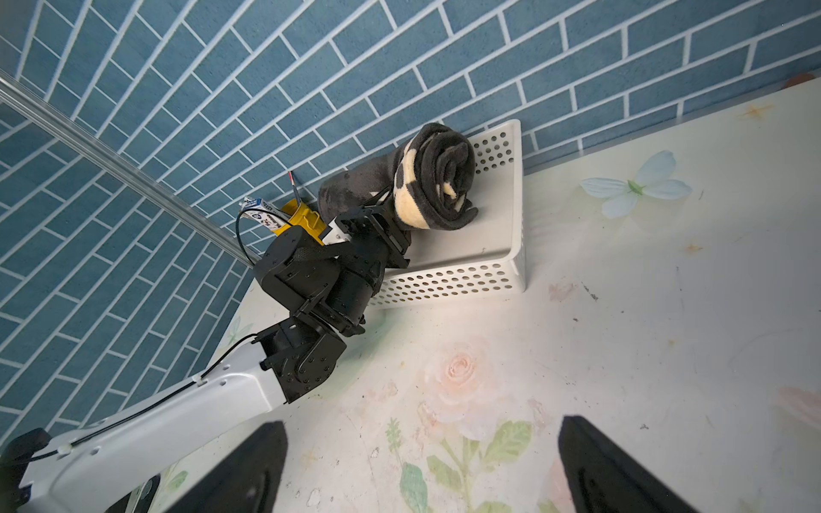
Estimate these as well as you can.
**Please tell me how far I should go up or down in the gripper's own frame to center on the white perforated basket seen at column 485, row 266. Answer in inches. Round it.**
Move 3 inches down.

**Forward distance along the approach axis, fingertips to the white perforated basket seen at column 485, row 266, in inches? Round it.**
Around 10 inches forward.

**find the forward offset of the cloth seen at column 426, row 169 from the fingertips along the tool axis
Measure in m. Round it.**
0.30 metres in the pointing direction.

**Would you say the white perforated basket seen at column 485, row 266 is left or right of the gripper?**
Should be right.

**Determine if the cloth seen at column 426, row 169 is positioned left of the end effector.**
No

